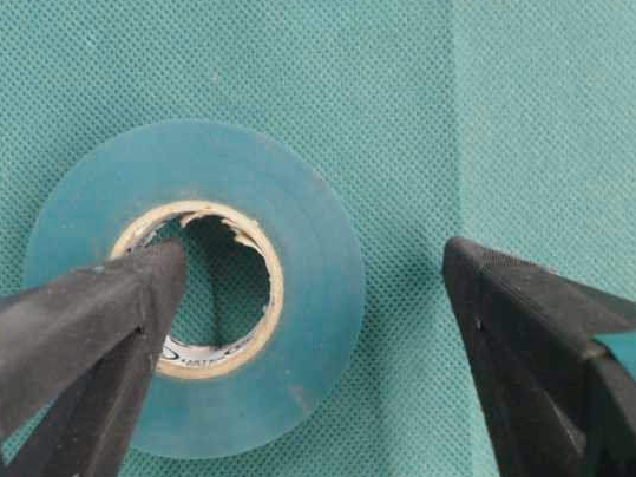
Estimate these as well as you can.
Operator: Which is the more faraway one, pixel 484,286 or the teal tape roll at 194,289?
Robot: The teal tape roll at 194,289.
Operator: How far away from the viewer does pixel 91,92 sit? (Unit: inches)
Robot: 6.3 in.
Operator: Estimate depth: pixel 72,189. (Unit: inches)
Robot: 5.7 in.
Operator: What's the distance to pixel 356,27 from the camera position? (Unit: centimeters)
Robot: 16.1 cm.
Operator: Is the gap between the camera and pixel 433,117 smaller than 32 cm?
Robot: Yes.
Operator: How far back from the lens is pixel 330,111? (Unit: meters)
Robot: 0.162 m.
